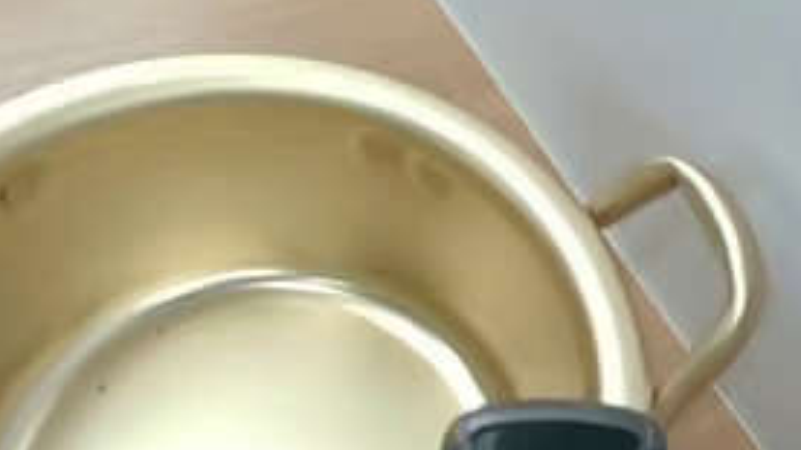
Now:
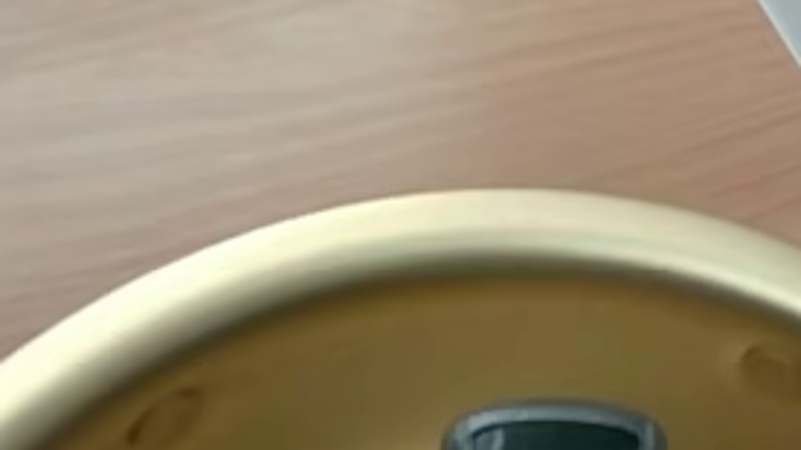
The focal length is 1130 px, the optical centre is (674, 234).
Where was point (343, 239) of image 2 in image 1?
[115, 79]
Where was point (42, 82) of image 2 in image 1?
out of view
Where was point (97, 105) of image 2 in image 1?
out of view
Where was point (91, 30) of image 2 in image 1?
out of view
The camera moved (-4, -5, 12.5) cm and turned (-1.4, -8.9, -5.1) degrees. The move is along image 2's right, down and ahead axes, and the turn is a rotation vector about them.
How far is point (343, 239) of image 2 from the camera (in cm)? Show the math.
Same point in image 1: (115, 79)
Lens distortion: small
With the camera's turn undone = (115, 79) rotated by (1.4, 8.9, 5.1) degrees = (333, 22)
Disparity in y = 22 - 239 = -217 px
Pixels from centre = 22 - 234 = -212 px
Depth = (focal length * move down - pixels from centre * move ahead) / disparity = (1130 * (-5) - (-212) * 12.5) / (-217) = (-5650 - (-2650)) / (-217) = -3000 / (-217) = 13.8 cm
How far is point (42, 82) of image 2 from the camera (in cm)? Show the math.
Same point in image 1: out of view, so can't triangulate
Depth: about 23.1 cm
